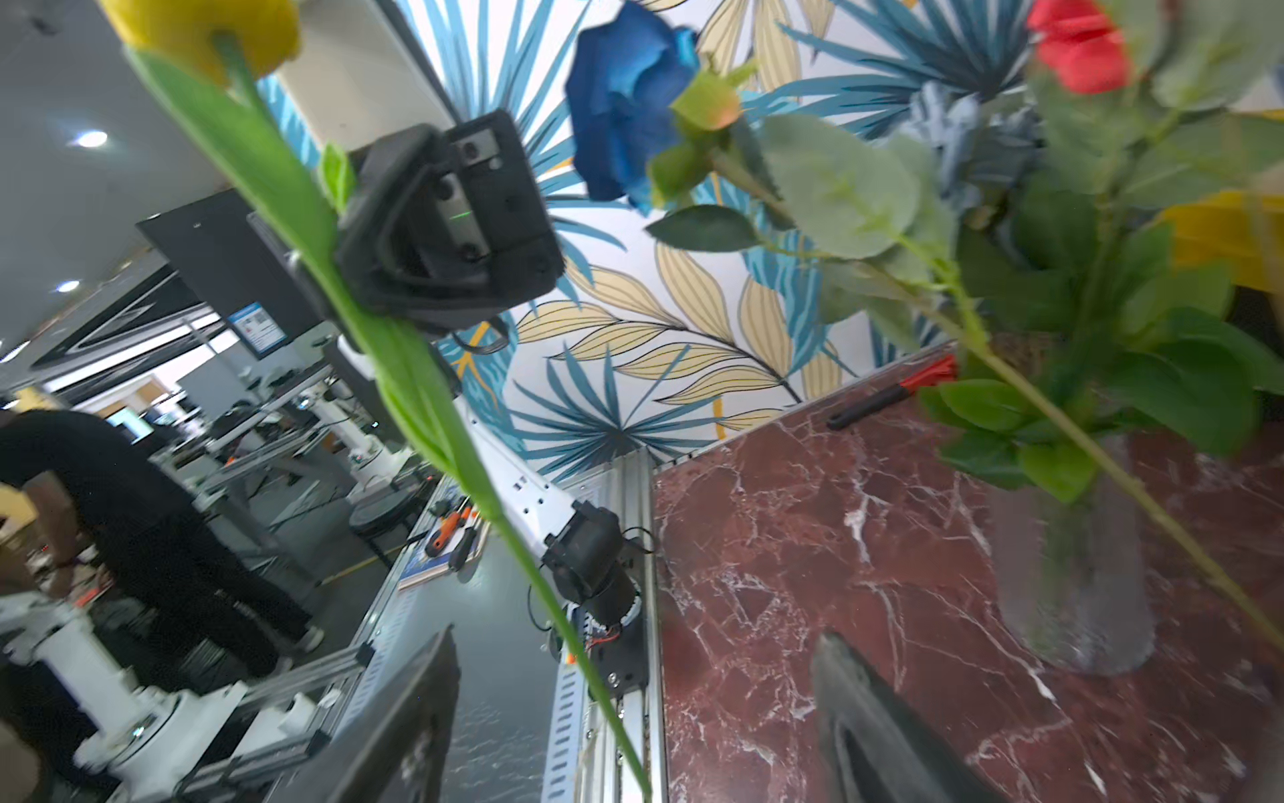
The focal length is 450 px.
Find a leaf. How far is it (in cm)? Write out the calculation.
Position in the image: (849, 191)
Endpoints: (803, 231), (857, 137)
Apparent size = √((857 - 803)² + (231 - 137)²) = 108 px
Physical size ≈ 3.5 cm
Depth = focal length × physical size / apparent size = 450 × 3.5 / 108 = 14.6 cm
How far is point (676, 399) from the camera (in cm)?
80.2
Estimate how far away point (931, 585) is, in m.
0.422
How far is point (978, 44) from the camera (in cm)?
57.4
